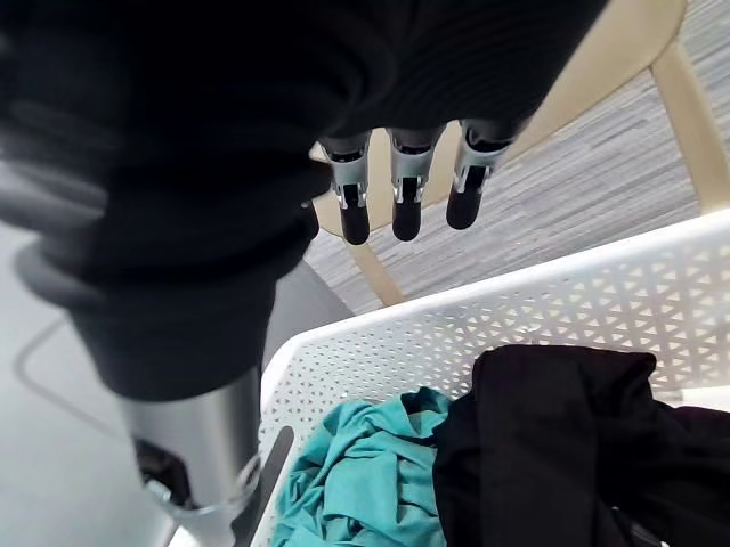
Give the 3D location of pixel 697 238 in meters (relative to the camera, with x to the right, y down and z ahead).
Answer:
(0.188, -0.028, 0.193)

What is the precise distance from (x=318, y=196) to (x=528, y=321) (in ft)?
0.787

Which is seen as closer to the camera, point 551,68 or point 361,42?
point 361,42

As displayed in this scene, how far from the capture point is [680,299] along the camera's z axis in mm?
212

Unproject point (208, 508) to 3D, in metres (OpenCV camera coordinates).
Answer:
(-0.033, 0.051, 0.085)

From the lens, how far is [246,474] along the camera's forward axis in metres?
0.086

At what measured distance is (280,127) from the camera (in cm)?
5.2

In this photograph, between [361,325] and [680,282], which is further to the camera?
[361,325]

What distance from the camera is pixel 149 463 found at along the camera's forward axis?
3.05 inches

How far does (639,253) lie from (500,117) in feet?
0.585

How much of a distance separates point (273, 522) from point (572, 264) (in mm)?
304

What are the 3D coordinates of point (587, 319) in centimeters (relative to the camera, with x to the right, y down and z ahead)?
(16.0, 1.9, 24.1)

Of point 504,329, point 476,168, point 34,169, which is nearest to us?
point 34,169

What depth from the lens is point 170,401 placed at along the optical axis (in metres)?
0.068

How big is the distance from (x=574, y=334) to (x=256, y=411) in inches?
9.63

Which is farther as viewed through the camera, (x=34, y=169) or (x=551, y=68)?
(x=551, y=68)

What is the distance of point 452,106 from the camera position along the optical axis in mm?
79

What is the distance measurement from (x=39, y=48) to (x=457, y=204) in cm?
16.8

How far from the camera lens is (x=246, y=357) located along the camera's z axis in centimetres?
7.0

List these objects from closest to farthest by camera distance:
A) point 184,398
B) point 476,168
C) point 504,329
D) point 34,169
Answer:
point 34,169
point 184,398
point 476,168
point 504,329

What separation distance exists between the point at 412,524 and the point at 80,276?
250mm

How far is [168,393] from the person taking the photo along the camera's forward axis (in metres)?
0.066

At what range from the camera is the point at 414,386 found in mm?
345
